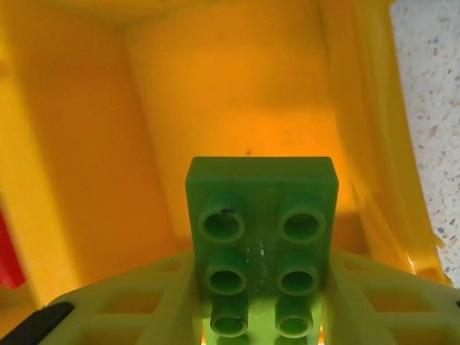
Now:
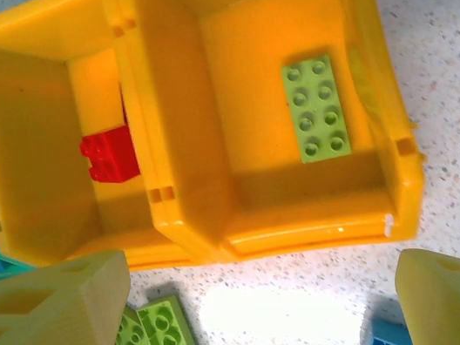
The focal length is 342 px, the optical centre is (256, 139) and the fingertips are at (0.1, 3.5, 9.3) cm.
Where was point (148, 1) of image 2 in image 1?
[27, 25]
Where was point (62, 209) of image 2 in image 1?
out of view
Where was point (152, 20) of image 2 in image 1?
[38, 56]
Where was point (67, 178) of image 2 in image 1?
out of view
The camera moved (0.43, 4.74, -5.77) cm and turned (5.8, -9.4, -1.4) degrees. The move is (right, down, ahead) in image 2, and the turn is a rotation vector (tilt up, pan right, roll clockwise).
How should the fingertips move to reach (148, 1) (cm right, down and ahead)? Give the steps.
Match in image 1: (27, 25)
Lens distortion: small
Without the rotation = (27, 25) rotated by (-5.8, 9.4, 1.4) degrees = (108, 66)
Disparity in y = 66 - 1 = 65 px
Pixels from centre = 66 - 139 = -73 px
Depth = (focal length * move down - pixels from centre * move ahead) / disparity = (342 * 4.74 - (-73) * (-5.77)) / 65 = (1621.08 - 421.21) / 65 = 1199.87 / 65 = 18.5 cm
Right of the camera = (x - centre x) * depth / focal length = (148 - 256) * 18.5 / 342 = -5.8 cm
Down from the camera = (y - centre y) * depth / focal length = (1 - 139) * 18.5 / 342 = -7.5 cm
From the fingertips = (right, down, depth) - fingertips = (-5.8, -7.5, 18.5) - (0.1, 3.5, 9.3) = (-5.9, -11.0, 9.2) cm
Would closing now pinch that exact spot? no
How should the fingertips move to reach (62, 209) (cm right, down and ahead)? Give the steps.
Match in image 1: out of view, so can't triangulate
Depth ~ 25.1 cm
Right of the camera ~ -14.4 cm
Down from the camera ~ 5.2 cm
From the fingertips = (right, down, depth) - fingertips = (-14.4, 5.2, 25.1) - (0.1, 3.5, 9.3) = (-14.5, 1.7, 15.8) cm
Would closing now pinch that exact spot? no
